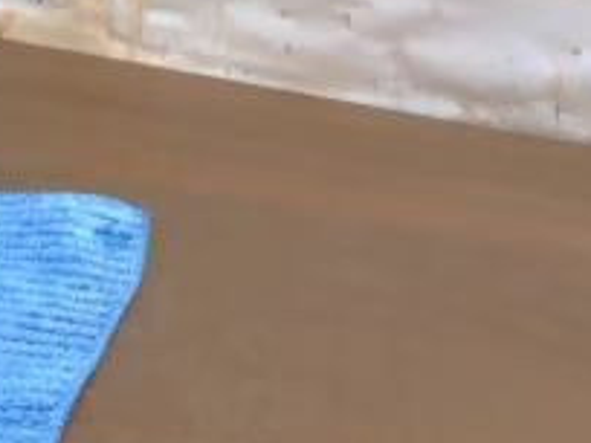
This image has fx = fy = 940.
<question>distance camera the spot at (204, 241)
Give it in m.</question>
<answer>0.451m</answer>
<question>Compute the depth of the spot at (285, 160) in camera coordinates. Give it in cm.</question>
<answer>53.3cm</answer>
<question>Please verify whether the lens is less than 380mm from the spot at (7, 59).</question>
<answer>no</answer>
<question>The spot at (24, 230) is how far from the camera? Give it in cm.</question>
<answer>42.6cm</answer>
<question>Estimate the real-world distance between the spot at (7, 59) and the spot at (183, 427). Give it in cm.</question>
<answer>31.5cm</answer>
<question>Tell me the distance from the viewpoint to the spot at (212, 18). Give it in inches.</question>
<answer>23.6in</answer>
